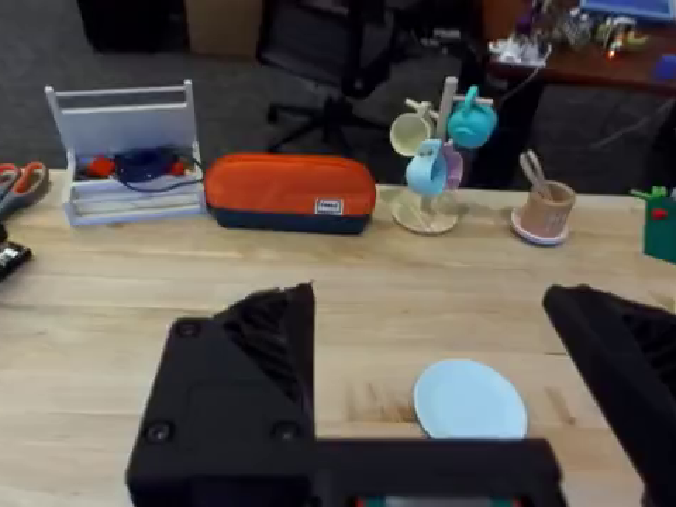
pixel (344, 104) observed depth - 259.8 cm
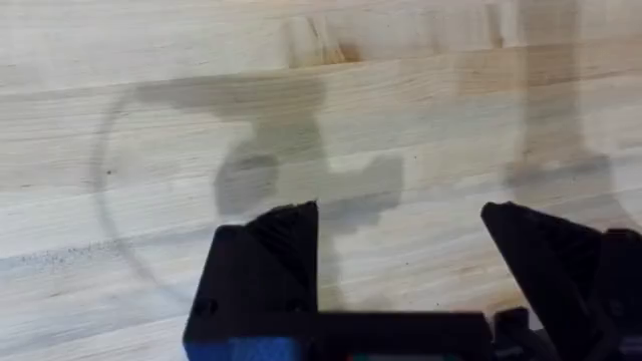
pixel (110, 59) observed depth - 31.8 cm
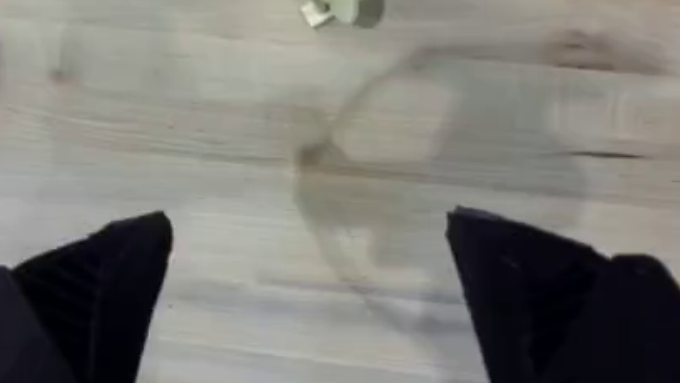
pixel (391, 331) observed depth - 46.7 cm
